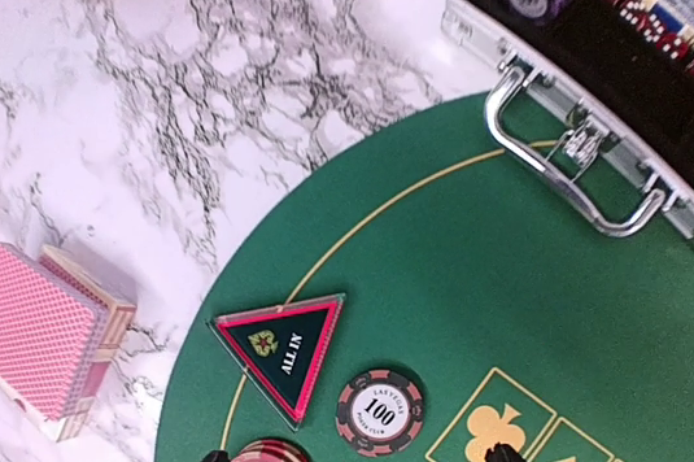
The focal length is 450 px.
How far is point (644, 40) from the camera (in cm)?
21.9
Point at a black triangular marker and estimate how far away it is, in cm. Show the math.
Position in the image: (282, 349)
Opposite edges: (279, 312), (300, 422)
Size in the image = √((300 − 279)² + (422 − 312)²) = 112 px
True size ≈ 5.3 cm
Depth = focal length × true size / size in the image = 450 × 5.3 / 112 = 21.3 cm
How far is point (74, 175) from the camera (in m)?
0.23
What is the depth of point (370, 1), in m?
0.25
